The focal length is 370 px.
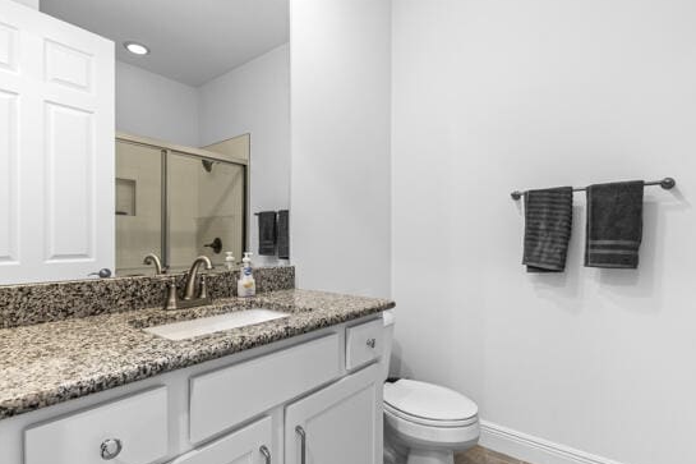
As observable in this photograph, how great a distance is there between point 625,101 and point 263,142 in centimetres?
156

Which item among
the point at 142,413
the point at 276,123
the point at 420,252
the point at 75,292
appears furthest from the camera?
the point at 420,252

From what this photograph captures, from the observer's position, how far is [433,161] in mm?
2138

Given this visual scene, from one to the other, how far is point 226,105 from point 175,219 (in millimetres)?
496

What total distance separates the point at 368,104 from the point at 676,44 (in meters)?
1.40

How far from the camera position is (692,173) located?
55.2 inches

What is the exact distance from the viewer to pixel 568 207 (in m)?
1.62

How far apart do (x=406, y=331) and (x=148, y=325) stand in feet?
4.99

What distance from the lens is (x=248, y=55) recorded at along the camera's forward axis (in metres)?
1.60

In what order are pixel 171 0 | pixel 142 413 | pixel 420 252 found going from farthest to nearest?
pixel 420 252 → pixel 171 0 → pixel 142 413

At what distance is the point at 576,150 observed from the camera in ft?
5.50

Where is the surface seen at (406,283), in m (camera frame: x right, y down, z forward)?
(0.36, 0.31, 2.25)

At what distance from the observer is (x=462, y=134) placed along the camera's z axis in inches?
79.7

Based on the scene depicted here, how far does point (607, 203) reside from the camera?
1.51 meters

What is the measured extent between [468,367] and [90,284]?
5.77ft

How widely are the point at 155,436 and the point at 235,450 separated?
206 mm

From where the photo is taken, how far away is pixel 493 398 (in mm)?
1911

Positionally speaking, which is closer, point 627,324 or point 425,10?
point 627,324

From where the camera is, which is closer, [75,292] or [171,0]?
[75,292]

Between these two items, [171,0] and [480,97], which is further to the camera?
[480,97]

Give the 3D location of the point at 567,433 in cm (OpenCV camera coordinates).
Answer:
(102, 93, 168)

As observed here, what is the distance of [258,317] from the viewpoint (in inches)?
52.7

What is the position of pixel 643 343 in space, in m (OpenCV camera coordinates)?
(1.23, 0.46, 1.50)
